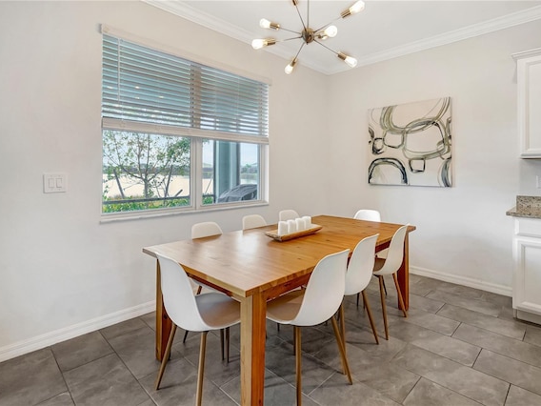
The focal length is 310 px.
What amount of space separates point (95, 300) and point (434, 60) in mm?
4106

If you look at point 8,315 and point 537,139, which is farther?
point 537,139

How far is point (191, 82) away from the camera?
9.76ft

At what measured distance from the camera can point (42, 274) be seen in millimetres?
2240

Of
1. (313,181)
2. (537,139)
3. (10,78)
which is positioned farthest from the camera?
(313,181)

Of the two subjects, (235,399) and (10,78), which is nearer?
(235,399)

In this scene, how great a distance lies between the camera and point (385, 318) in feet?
7.44

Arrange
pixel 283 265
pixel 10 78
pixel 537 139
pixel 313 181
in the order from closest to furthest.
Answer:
pixel 283 265 < pixel 10 78 < pixel 537 139 < pixel 313 181

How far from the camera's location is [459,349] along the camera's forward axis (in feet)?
6.82

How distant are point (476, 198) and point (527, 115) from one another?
931mm

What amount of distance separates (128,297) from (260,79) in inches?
103

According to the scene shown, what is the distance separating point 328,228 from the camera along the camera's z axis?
8.68 feet

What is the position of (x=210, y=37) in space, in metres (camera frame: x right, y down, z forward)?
(-0.59, -1.64, 3.09)

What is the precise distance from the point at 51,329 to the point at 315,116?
3688 millimetres

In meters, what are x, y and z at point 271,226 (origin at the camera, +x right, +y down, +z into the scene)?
(0.02, 0.21, 2.75)

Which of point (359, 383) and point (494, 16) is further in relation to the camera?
point (494, 16)

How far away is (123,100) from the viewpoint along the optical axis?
2.56m

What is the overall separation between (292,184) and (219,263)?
8.20ft

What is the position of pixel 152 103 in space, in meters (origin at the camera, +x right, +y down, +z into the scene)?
(-1.02, -0.86, 2.71)

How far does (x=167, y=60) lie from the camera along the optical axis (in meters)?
2.80

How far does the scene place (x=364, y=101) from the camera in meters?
4.03

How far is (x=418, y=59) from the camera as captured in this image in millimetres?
3512

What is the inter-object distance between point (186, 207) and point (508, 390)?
2.76 meters
